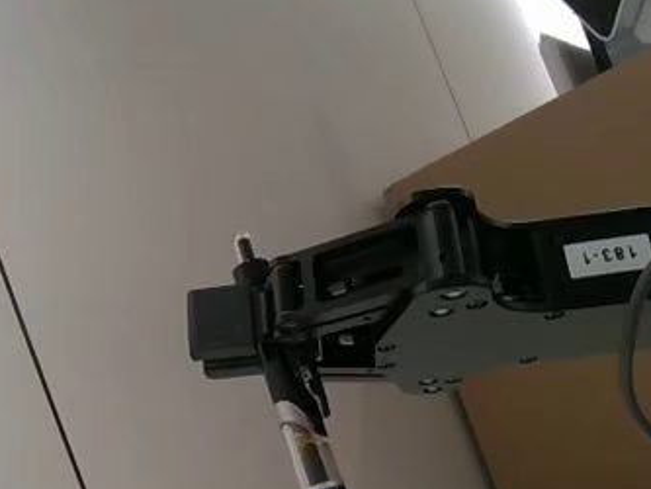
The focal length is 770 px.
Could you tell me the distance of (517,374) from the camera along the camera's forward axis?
94.2 centimetres

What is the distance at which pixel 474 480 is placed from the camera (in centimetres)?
96.1

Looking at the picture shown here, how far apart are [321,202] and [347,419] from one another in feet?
0.859

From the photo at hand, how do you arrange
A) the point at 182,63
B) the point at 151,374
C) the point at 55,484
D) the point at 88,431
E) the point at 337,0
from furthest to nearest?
the point at 337,0, the point at 182,63, the point at 151,374, the point at 88,431, the point at 55,484

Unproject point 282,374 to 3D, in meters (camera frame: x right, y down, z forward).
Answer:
(-0.012, 0.035, 0.203)

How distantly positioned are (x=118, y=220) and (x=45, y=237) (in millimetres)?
80

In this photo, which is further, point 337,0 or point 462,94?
point 462,94

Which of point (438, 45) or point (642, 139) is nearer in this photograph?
point (642, 139)

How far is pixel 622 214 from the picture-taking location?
0.202 meters

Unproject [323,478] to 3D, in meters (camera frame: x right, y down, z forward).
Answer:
(-0.001, 0.060, 0.195)

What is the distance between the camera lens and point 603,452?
2.926 feet

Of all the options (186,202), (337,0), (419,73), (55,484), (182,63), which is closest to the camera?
(55,484)

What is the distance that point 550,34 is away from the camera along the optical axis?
6.215 feet

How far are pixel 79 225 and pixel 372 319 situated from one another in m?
0.490

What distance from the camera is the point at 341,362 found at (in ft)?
0.695

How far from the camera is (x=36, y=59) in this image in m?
0.660

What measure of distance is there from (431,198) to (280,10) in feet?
2.874

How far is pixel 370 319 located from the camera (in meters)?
0.195

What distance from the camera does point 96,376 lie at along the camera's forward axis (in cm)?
59.1

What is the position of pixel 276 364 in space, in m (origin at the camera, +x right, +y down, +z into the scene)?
(-0.013, 0.032, 0.203)

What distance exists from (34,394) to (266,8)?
2.009 ft

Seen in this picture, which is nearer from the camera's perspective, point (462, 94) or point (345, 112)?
point (345, 112)

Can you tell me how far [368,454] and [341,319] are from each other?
66.3 centimetres
